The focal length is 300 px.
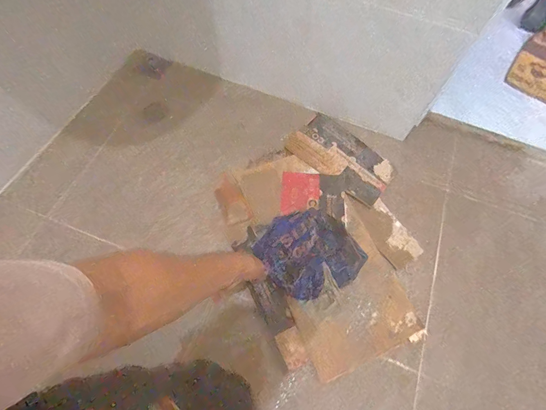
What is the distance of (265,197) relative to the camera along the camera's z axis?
2.663ft

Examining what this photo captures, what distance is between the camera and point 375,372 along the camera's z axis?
64.7 centimetres

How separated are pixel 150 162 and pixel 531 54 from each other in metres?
1.35

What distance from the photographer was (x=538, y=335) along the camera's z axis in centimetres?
70.8

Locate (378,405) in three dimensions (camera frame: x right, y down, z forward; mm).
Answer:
(222, 422, 630)

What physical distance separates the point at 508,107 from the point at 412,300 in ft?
2.43

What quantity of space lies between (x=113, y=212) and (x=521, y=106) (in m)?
1.31

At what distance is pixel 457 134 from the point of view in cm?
91.6

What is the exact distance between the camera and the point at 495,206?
868 millimetres

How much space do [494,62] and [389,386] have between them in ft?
3.59

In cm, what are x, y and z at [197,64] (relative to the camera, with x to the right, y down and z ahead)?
(-20.5, -38.1, 81.2)

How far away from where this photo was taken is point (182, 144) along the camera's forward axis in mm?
902

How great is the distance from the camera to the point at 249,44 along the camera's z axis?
2.622 ft

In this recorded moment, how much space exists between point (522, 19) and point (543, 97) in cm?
38.9

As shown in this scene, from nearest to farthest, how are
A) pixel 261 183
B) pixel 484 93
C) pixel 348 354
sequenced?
1. pixel 348 354
2. pixel 261 183
3. pixel 484 93

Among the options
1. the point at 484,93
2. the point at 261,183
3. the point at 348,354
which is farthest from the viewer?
the point at 484,93

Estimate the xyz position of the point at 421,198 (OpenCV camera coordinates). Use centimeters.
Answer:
(42.9, -2.0, 86.5)

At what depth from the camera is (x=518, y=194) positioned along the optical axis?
0.87 m

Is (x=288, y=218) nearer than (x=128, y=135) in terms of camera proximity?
Yes

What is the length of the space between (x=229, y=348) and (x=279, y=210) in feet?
1.15

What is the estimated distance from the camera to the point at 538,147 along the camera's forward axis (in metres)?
0.91

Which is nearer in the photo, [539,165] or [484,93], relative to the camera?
[539,165]

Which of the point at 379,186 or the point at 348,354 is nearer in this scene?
the point at 348,354
